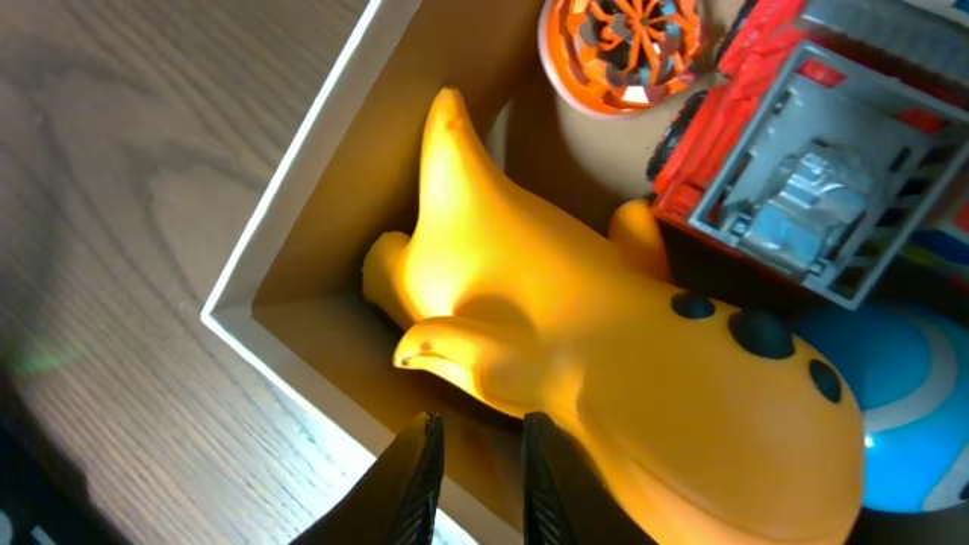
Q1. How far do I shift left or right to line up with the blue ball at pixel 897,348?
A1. Right by 105 millimeters.

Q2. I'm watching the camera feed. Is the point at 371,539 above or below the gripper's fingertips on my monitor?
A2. Below.

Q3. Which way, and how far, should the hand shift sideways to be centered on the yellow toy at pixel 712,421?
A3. Right by 48 millimeters.

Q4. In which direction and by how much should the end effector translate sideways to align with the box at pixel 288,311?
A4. Left by 52 millimeters.

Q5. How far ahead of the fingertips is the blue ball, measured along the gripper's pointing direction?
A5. Roughly 32 millimeters.

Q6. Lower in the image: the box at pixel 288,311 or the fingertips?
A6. The fingertips.

